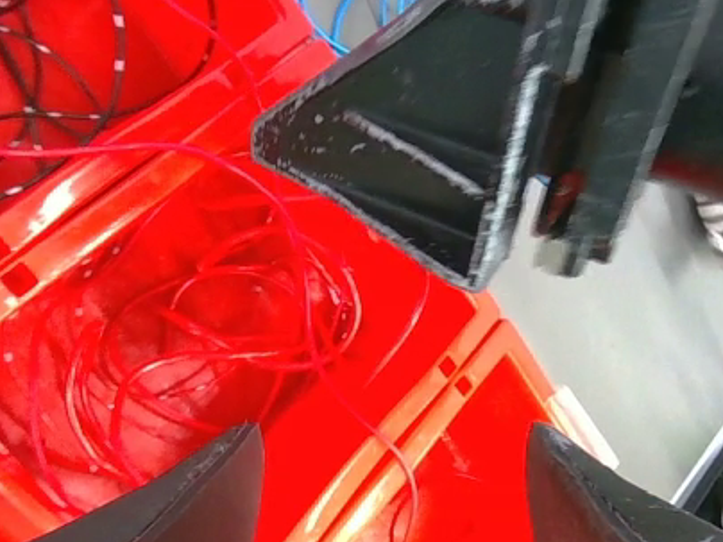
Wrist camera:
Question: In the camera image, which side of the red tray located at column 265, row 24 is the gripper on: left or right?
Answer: right

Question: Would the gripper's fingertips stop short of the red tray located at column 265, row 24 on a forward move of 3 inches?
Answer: yes

